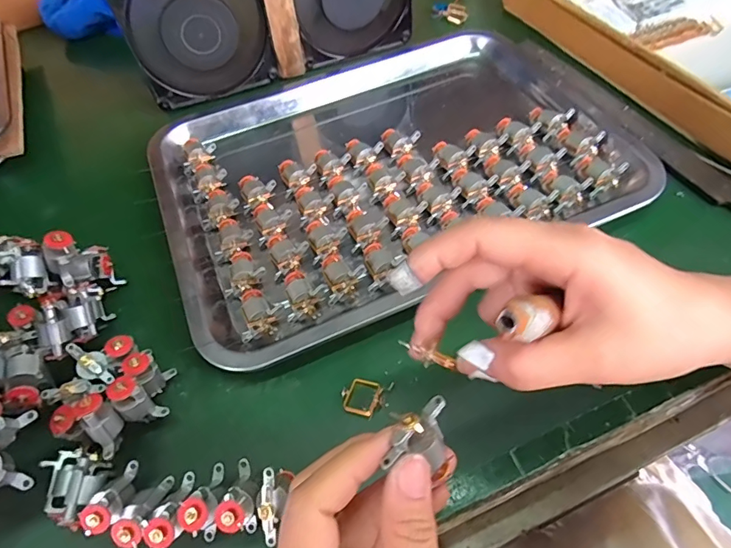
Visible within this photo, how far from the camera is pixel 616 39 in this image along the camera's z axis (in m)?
0.404

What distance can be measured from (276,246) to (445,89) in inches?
10.40

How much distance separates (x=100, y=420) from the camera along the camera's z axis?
24.2cm

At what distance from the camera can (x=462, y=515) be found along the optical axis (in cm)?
23.6

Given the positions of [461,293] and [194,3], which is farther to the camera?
[194,3]

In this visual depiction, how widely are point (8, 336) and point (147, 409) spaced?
0.341 ft

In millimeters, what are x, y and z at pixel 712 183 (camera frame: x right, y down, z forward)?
(259, -68, 344)

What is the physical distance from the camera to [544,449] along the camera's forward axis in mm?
248

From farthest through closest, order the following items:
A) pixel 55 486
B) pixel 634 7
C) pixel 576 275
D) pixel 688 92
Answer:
1. pixel 634 7
2. pixel 688 92
3. pixel 55 486
4. pixel 576 275

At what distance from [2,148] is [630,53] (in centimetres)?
54.5

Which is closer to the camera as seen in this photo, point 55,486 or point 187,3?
point 55,486

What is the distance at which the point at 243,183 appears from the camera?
37.0 centimetres

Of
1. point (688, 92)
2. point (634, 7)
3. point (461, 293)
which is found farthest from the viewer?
point (634, 7)

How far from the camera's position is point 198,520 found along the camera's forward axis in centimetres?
21.3

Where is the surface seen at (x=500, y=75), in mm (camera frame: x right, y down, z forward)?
(131, -192, 445)

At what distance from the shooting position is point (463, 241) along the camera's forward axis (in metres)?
0.183

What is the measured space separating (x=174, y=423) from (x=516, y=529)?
0.677 feet

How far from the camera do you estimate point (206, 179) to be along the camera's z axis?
14.57 inches

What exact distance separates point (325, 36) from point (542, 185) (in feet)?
0.901

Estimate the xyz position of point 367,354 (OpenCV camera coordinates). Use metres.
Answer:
(0.002, 0.050, 0.288)

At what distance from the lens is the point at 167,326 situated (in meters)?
0.314

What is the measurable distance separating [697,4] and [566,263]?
471 millimetres

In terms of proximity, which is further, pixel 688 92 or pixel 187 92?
pixel 187 92
